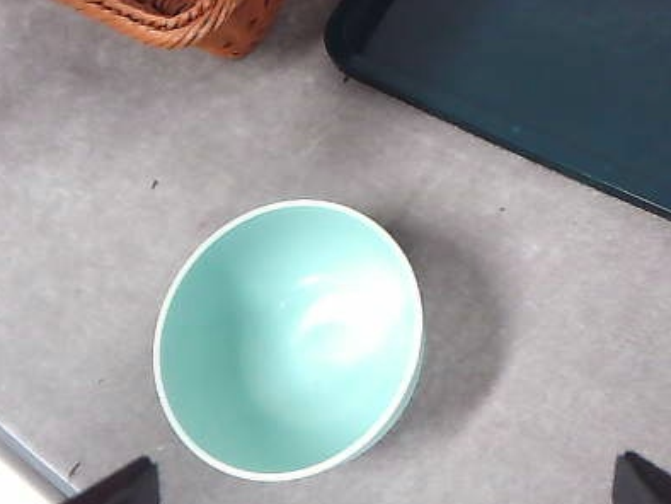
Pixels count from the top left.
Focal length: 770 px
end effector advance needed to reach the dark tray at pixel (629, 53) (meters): 0.278
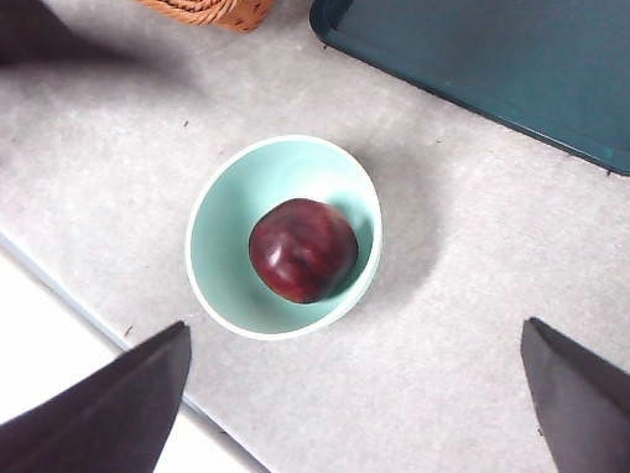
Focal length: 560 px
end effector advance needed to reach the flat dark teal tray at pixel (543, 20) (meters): 0.279
